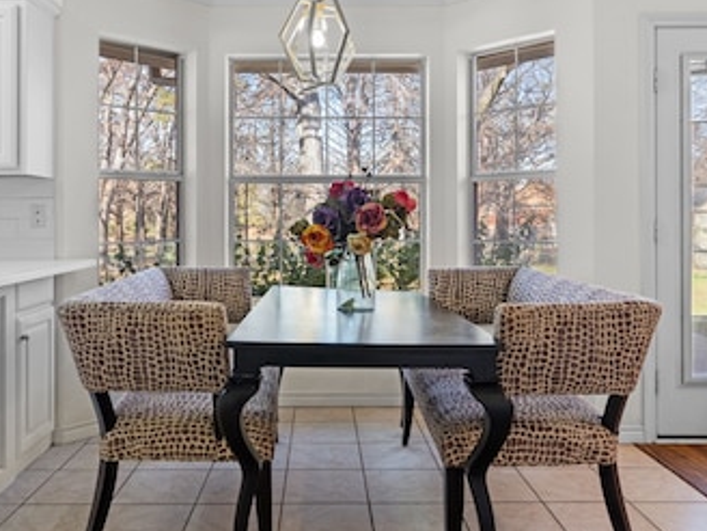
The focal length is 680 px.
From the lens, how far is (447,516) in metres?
2.00

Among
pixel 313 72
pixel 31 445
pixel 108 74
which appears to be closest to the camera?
pixel 313 72

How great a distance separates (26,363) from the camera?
283 centimetres

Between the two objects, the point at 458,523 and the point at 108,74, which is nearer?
the point at 458,523

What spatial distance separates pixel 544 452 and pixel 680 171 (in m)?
1.97

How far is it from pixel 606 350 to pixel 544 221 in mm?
1891

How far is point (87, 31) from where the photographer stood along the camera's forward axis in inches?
129

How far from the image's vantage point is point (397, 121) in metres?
3.93

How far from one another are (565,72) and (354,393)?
2.06m

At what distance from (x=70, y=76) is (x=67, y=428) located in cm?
170

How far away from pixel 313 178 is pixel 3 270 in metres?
1.77

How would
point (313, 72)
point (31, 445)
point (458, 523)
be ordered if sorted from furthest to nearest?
1. point (31, 445)
2. point (313, 72)
3. point (458, 523)

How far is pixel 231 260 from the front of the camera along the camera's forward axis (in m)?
3.92

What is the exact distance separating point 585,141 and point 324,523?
2141 millimetres

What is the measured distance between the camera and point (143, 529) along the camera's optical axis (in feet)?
7.90

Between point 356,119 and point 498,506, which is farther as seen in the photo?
point 356,119

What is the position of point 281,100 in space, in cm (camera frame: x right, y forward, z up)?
(-43, 387, 97)

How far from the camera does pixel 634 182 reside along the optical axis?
3.30 metres

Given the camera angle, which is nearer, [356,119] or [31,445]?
[31,445]

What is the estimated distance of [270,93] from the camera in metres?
3.87

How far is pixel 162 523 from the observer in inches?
96.8

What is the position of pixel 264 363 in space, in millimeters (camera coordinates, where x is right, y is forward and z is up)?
(-241, 1829, -256)

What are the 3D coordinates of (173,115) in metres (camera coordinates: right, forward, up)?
(-1.03, 3.77, 0.86)
